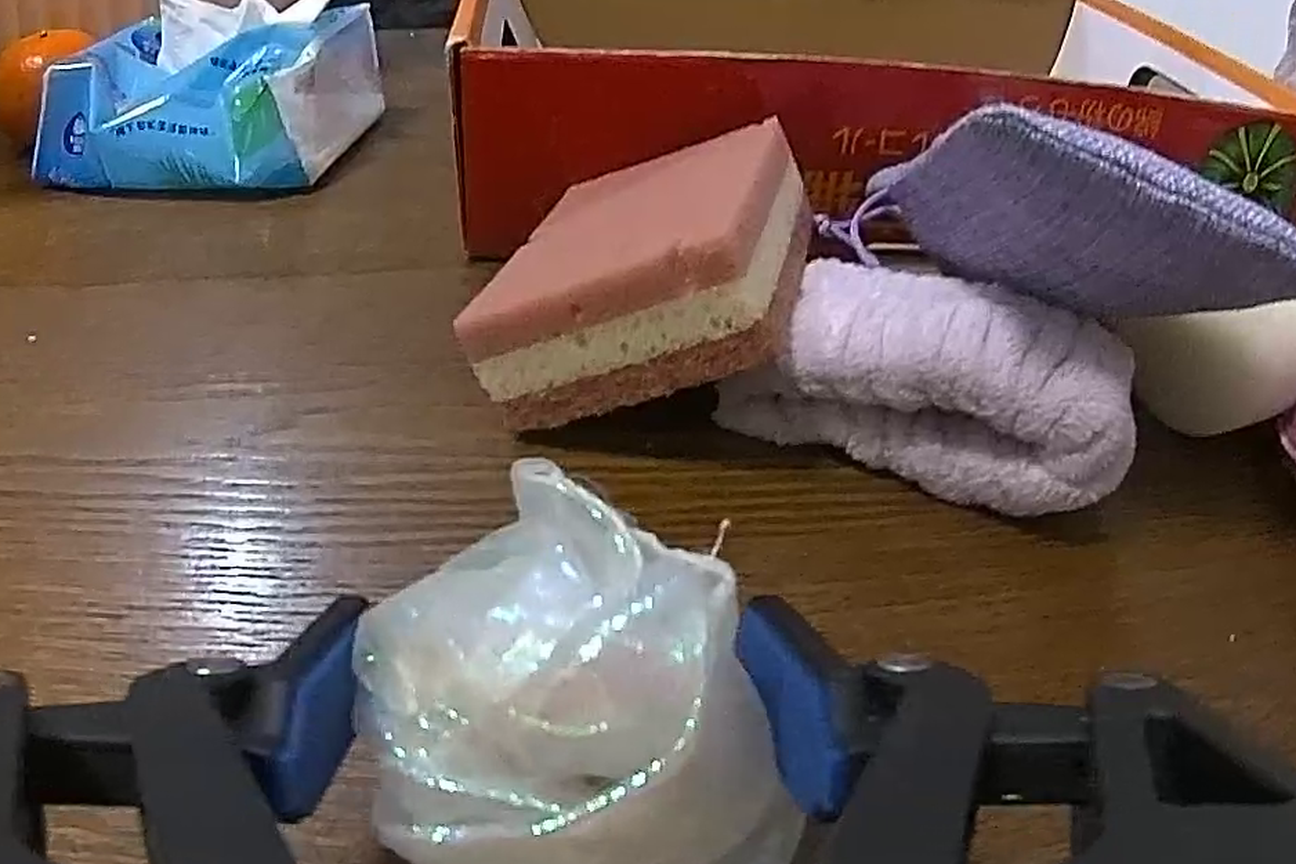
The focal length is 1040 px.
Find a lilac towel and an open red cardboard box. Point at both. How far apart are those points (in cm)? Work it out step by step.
Lilac towel: at (941, 383), depth ~ 21.1 cm
Open red cardboard box: at (639, 120), depth ~ 30.8 cm
Difference across the image ~ 9.7 cm
Depth difference = 30.8 - 21.1 = 9.7 cm
Straight-line distance = sqrt(difference across the image**2 + depth difference**2) = sqrt(9.7**2 + 9.7**2) = 13.7 cm
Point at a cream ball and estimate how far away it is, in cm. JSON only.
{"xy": [1230, 360], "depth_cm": 22.5}
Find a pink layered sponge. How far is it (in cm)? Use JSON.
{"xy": [639, 278], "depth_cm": 21.9}
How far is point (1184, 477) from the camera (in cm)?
23.6
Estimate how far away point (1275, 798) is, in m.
0.069
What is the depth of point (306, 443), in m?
0.247
